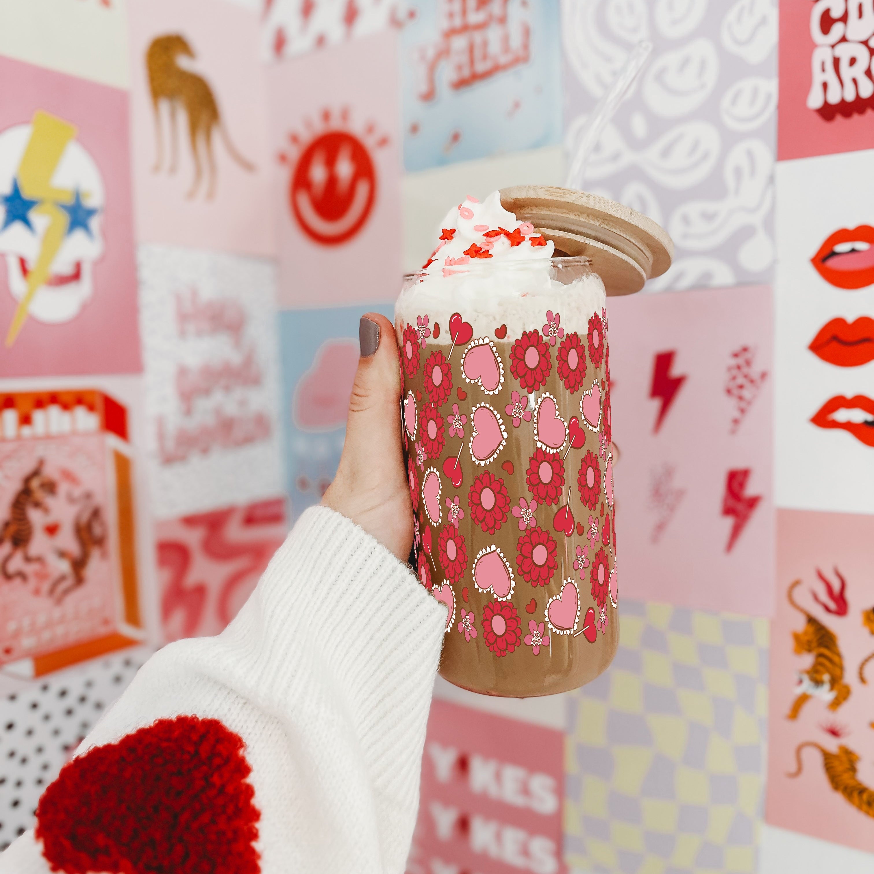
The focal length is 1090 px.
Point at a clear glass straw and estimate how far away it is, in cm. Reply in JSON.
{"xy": [607, 111], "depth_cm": 39.8}
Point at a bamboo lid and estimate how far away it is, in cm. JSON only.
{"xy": [595, 232], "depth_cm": 35.4}
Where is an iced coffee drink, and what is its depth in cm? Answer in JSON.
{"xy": [510, 454], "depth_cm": 35.1}
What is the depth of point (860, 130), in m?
0.423
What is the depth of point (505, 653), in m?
0.360
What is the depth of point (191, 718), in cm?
35.3
